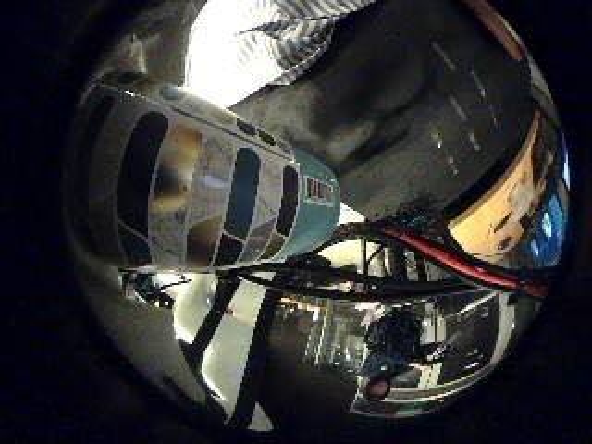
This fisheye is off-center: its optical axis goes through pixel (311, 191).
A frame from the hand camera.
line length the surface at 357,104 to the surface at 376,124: 4.2 centimetres
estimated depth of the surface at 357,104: 18.0 centimetres
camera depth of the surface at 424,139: 18.4 centimetres
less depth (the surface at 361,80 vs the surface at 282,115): the surface at 361,80
